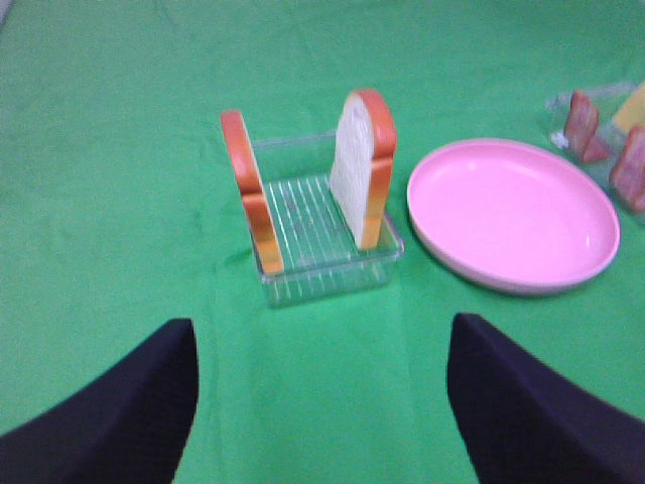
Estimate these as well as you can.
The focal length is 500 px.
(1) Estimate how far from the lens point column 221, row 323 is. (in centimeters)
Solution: 44.0
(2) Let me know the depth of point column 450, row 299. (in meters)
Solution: 0.465
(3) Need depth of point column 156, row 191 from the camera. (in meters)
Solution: 0.566
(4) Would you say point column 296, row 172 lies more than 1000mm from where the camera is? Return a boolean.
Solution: False
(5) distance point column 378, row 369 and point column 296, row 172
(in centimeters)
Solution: 26.1
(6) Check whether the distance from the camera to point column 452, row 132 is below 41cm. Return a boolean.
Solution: False
